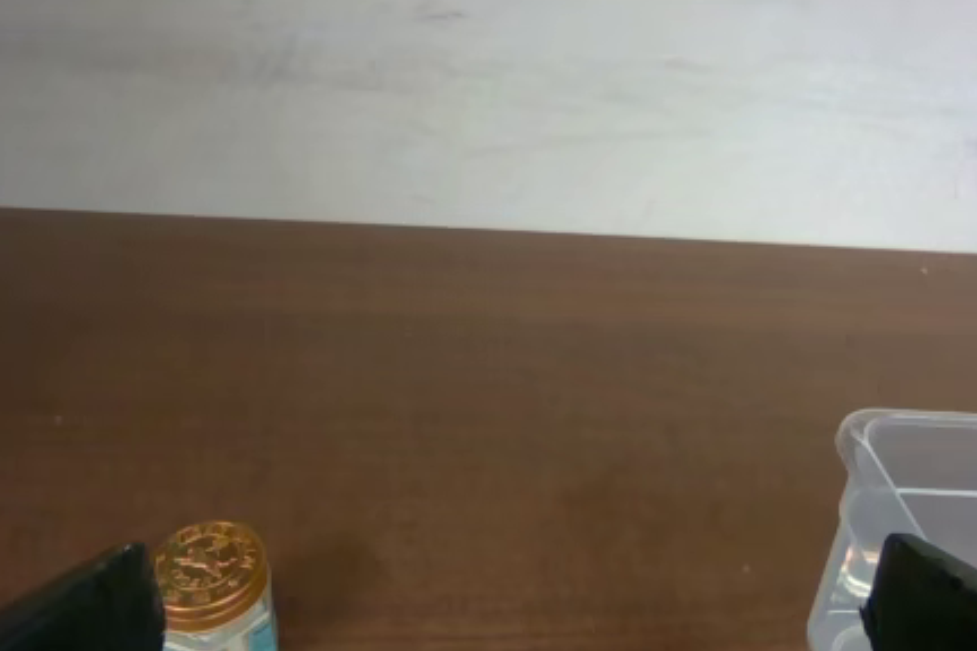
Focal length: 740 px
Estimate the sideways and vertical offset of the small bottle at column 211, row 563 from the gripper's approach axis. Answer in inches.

left by 4.0, down by 4.1

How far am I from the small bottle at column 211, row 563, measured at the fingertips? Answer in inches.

7.2

